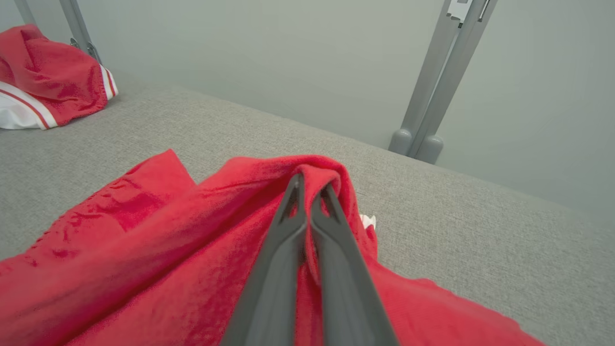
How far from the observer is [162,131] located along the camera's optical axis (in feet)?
1.034

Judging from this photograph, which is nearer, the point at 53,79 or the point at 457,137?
the point at 53,79

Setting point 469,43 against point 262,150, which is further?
point 469,43

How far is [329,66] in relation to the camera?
589 mm

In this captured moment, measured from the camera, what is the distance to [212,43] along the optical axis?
664 mm

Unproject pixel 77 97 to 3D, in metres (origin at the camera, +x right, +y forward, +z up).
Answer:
(-0.276, 0.320, 0.091)

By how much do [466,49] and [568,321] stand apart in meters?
0.438

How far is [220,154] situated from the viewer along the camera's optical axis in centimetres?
29.5

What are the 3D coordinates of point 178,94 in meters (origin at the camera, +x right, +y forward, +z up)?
(-0.189, 0.405, 0.116)

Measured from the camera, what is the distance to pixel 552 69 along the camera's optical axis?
0.454 m

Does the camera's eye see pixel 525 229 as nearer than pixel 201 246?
No

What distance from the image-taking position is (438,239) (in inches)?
9.61

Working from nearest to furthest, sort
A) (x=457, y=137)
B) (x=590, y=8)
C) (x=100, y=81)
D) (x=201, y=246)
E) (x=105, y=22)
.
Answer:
(x=201, y=246)
(x=100, y=81)
(x=590, y=8)
(x=457, y=137)
(x=105, y=22)

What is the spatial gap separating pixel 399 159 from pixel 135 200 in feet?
0.937

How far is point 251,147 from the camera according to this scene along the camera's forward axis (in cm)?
31.3

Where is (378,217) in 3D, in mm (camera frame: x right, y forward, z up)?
(62, 253, -39)

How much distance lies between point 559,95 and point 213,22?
2.290ft

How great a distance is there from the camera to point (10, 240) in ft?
0.657

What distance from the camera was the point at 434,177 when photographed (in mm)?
321

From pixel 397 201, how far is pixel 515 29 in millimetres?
395

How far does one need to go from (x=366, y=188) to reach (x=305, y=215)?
8.18 inches

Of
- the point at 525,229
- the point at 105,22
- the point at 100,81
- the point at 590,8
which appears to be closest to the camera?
the point at 525,229

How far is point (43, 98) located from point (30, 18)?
66.3 cm
